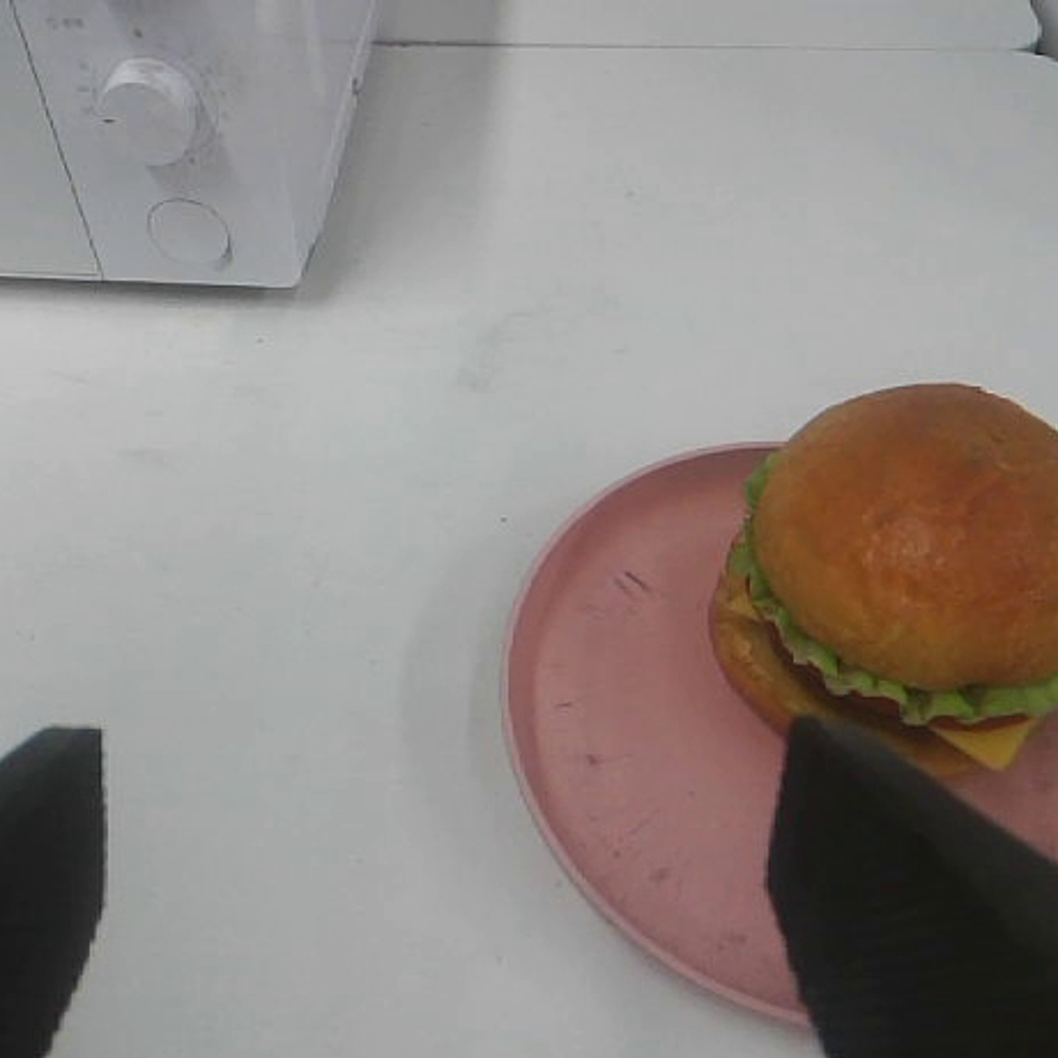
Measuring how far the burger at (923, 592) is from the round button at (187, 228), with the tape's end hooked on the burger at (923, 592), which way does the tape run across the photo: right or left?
Left.
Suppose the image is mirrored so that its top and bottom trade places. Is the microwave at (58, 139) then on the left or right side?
Left.
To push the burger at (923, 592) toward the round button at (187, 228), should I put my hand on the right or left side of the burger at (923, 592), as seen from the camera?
Right.
